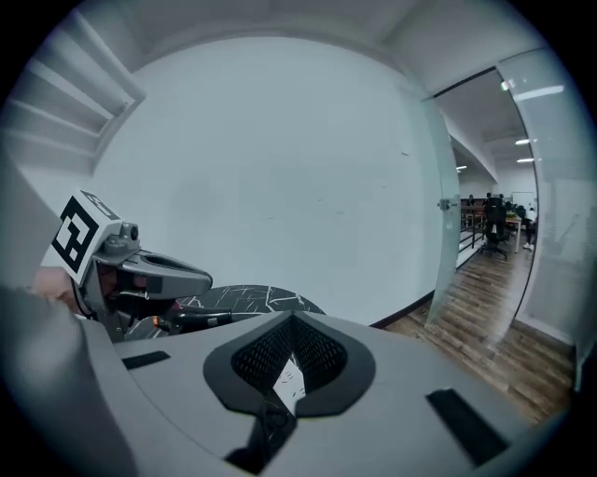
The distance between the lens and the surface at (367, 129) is 69.5 centimetres.
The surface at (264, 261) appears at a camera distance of 67.2 centimetres.
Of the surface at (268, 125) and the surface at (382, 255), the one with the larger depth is the surface at (382, 255).
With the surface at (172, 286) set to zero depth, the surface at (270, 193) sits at 52.6 centimetres.
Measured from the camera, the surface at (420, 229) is 91.3 centimetres away.
